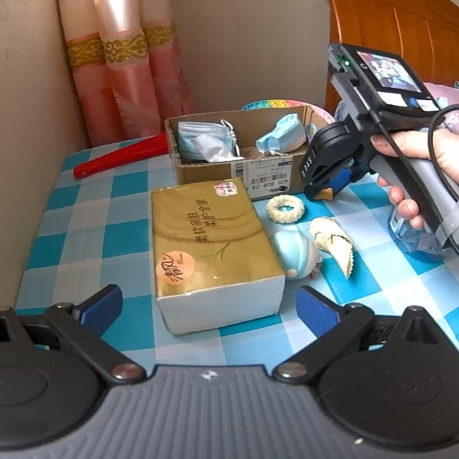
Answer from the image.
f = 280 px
Before the grasp: does the gold tissue pack fit within a 14 cm grip aperture? Yes
How far is the gold tissue pack at (217, 272) away from the cardboard box at (265, 176), in cm? 16.4 cm
